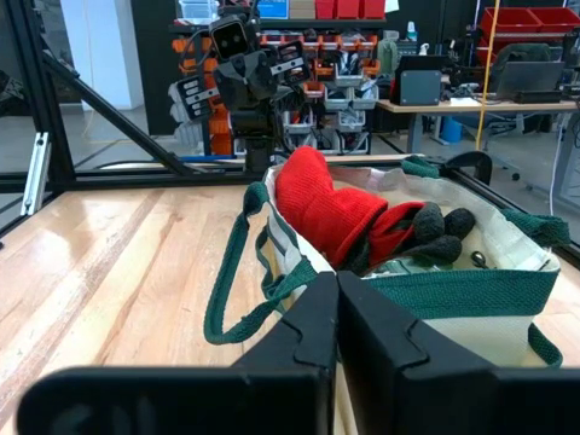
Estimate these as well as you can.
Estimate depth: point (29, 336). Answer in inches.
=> 13.9 inches
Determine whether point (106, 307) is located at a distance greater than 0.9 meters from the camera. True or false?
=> false
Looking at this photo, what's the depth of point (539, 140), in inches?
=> 142.6 inches
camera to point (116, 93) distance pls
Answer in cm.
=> 493.9 centimeters
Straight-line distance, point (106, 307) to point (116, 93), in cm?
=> 523.8 centimeters
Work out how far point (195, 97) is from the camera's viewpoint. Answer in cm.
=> 55.5 centimeters
